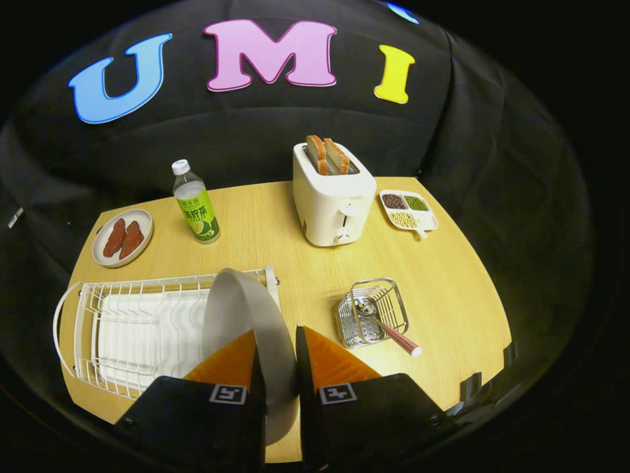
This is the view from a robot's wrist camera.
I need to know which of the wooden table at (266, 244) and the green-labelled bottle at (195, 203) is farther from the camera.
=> The wooden table.
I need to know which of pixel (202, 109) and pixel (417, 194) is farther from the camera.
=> Pixel (417, 194).
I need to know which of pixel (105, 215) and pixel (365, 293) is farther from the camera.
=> Pixel (105, 215).
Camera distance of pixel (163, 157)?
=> 441 mm.
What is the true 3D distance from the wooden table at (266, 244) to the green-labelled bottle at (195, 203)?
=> 176 mm.
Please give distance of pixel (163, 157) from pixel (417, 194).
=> 763 mm.
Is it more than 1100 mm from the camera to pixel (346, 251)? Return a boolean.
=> False
